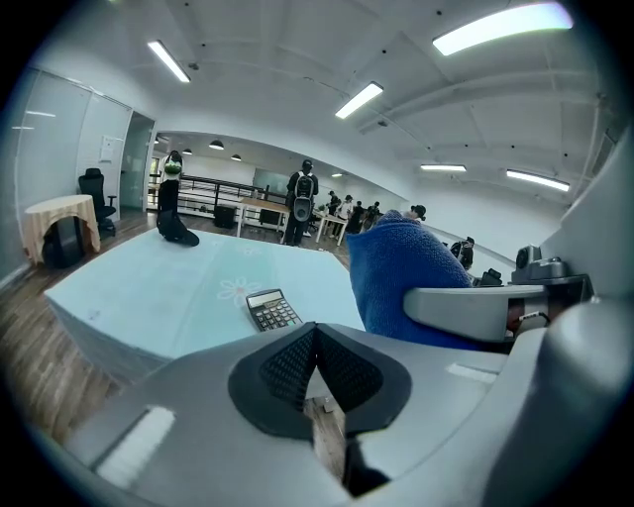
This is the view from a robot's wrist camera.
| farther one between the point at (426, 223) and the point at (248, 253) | The point at (426, 223). |
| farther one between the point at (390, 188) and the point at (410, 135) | The point at (390, 188). |
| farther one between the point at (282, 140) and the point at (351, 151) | The point at (351, 151). |
